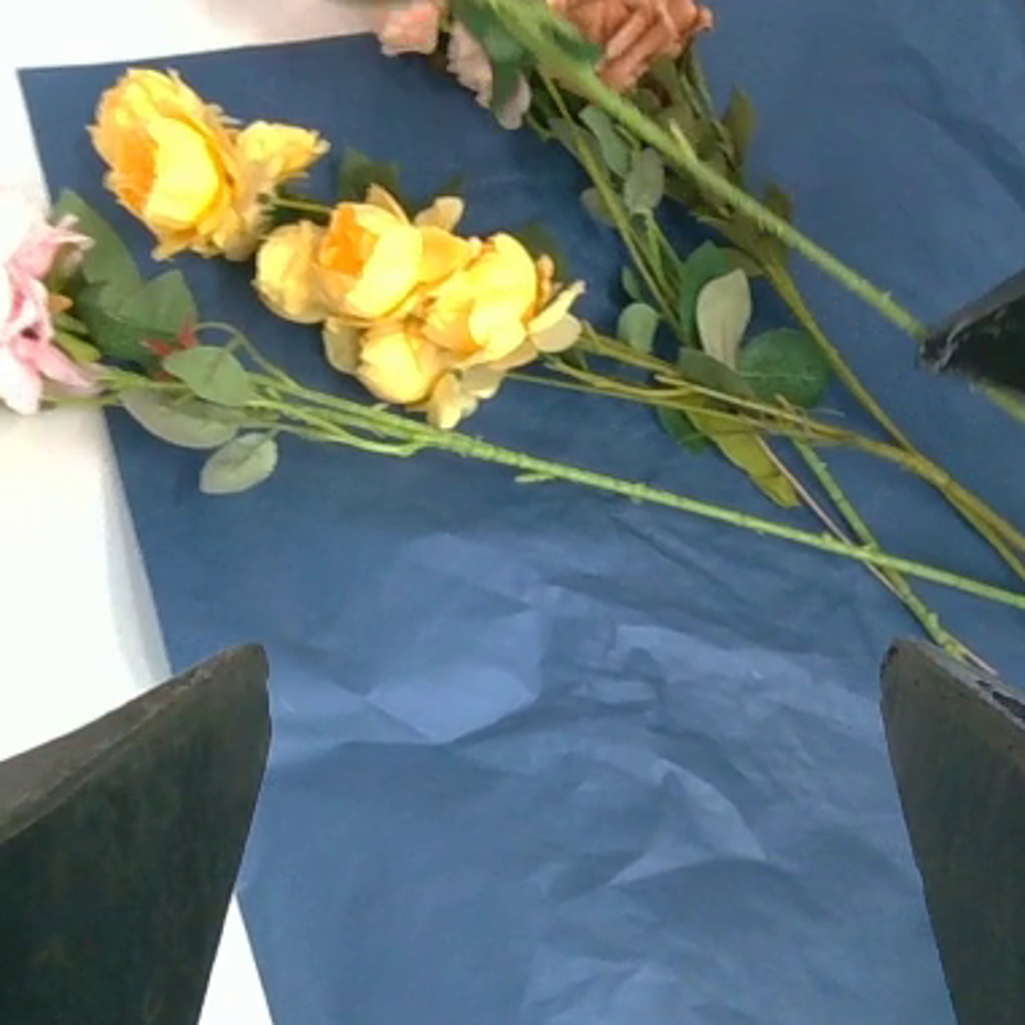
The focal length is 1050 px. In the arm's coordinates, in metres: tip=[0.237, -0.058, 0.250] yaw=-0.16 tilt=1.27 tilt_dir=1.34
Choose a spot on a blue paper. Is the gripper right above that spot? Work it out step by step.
Blue paper: at (587, 913)
Where the gripper would land: (449, 844)
Error right in the picture: about 0.048 m
Error up in the picture: about -0.023 m
Picture right, in the arm's axes = (cos(yaw), sin(yaw)) = (cos(-0.16), sin(-0.16)) = (0.987, -0.159)
Picture up, in the arm's axes = (-sin(yaw), cos(yaw)) = (0.159, 0.987)
Move = error right * picture right + error up * picture up = 0.048 * (0.987, -0.159) + (-0.023) * (0.159, 0.987) = (0.044, -0.030) m
Target = tip + move = (0.237, -0.058) + (0.044, -0.030) = (0.281, -0.088) m
Length of the move = sqrt(0.044^2 + (-0.030)^2) = 0.053 m
Lined up (within 0.02 m)? 0.053 >= 0.02, so no
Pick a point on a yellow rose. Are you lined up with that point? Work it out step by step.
Yellow rose: at (192, 176)
Where the gripper would land: (449, 844)
Error right in the picture: about -0.100 m
Error up in the picture: about 0.207 m
Picture right, in the arm's axes = (cos(yaw), sin(yaw)) = (cos(-0.16), sin(-0.16)) = (0.987, -0.159)
Picture up, in the arm's axes = (-sin(yaw), cos(yaw)) = (0.159, 0.987)
Move = error right * picture right + error up * picture up = -0.100 * (0.987, -0.159) + 0.207 * (0.159, 0.987) = (-0.066, 0.220) m
Target = tip + move = (0.237, -0.058) + (-0.066, 0.220) = (0.171, 0.162) m
Length of the move = sqrt((-0.066)^2 + 0.220^2) = 0.230 m
Lined up (within 0.02 m)? 0.230 >= 0.02, so no
